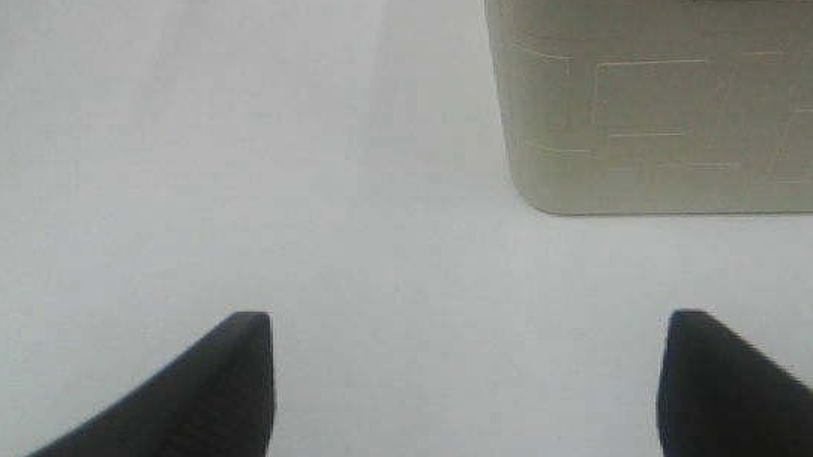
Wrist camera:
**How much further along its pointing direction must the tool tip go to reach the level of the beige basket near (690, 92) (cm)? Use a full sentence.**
To be level with the beige basket near (690, 92), the gripper must still advance 22.7 centimeters.

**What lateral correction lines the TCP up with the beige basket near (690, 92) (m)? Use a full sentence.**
The TCP must translate sideways to align with the beige basket near (690, 92), by 0.107 meters right.

